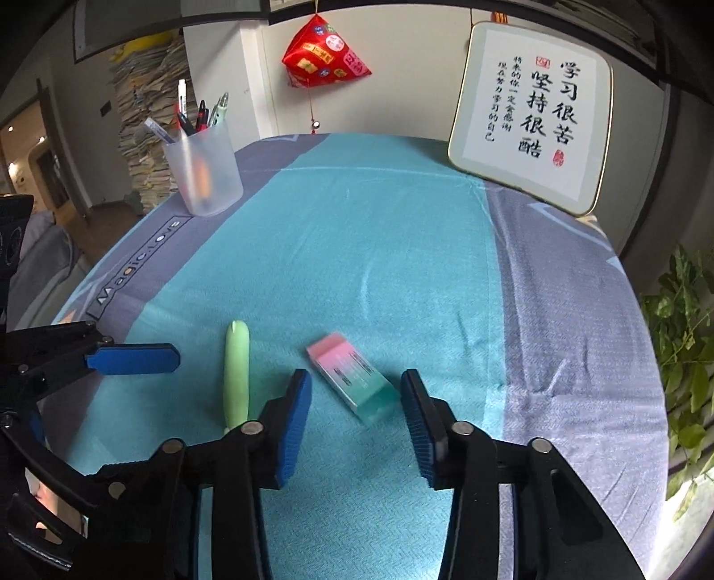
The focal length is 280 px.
distance from camera to the green pen @ (237, 370) (m) = 0.13
3D dist the framed calligraphy board @ (531, 130) to the pink-to-green eraser @ (353, 375) (m) = 0.32
camera-to-framed calligraphy board @ (531, 130) distance (m) = 0.22
sensor-to-surface at (546, 399) distance (m) = 0.11
the surface at (162, 403) distance from the green pen @ (237, 370) (m) = 0.06
distance from camera to the pink-to-green eraser @ (353, 375) (m) = 0.12
